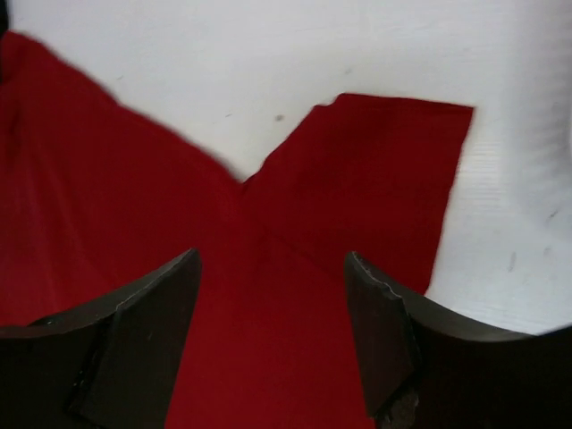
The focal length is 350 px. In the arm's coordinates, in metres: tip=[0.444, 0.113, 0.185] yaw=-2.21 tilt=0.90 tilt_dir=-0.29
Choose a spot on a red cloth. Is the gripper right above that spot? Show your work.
Red cloth: pixel (108, 196)
Where the gripper would land: (355, 228)
Error right in the image ≈ -0.291 m
Error up in the image ≈ 0.026 m
Image right, in the arm's axes = (cos(yaw), sin(yaw)) = (cos(-2.21), sin(-2.21)) = (-0.597, -0.803)
Image up, in the arm's axes = (-sin(yaw), cos(yaw)) = (0.803, -0.597)
Move = error right · image right + error up · image up = -0.291 · (-0.597, -0.803) + 0.026 · (0.803, -0.597) = (0.195, 0.218) m
Goal = tip + move = (0.444, 0.113) + (0.195, 0.218) = (0.639, 0.331) m
Length of the move = √(0.195² + 0.218²) = 0.292 m
Lined up (within 0.02 m)? 0.292 ≥ 0.02, so no
